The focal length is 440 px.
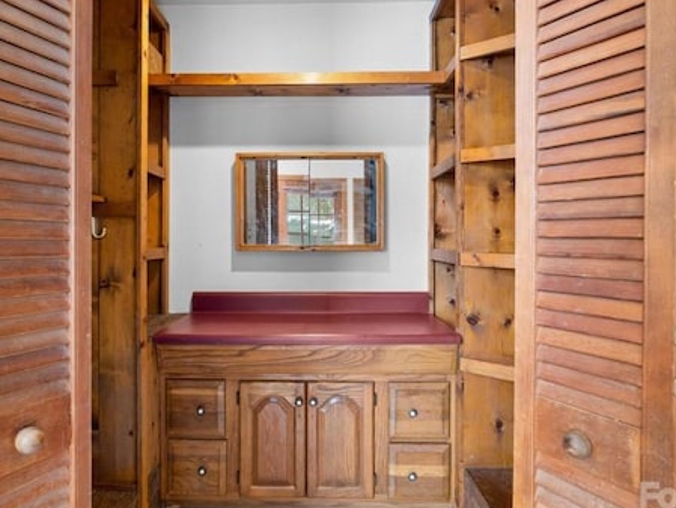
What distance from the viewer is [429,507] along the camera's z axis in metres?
1.93

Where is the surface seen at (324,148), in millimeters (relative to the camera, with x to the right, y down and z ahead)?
(-78, -565, 2336)

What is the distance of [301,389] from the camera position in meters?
1.87

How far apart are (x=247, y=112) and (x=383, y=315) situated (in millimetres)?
1298

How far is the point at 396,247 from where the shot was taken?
2.38 m

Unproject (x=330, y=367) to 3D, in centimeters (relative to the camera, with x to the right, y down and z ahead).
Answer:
(-4, 48, 187)

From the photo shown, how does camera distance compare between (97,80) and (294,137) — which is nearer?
(97,80)

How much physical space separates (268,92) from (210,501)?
190 centimetres

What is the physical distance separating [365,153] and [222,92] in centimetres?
78

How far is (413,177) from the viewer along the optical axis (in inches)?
92.9

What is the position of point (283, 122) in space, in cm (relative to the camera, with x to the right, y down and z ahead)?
(-30, -70, 233)

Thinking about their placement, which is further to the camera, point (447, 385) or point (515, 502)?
point (447, 385)

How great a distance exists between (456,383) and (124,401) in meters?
1.36

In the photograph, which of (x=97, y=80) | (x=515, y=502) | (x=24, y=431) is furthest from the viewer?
(x=97, y=80)

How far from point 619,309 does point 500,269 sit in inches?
43.4

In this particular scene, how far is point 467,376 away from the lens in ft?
6.19

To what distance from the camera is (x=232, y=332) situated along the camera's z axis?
1.89 metres

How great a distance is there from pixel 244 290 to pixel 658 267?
1912 millimetres

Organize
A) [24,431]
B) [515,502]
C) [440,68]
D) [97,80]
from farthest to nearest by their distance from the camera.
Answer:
[440,68] > [97,80] > [515,502] > [24,431]

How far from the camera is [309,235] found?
2316mm

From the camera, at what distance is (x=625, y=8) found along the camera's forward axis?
769 mm

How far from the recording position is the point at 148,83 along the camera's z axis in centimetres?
184

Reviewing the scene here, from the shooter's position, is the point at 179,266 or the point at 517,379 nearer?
the point at 517,379
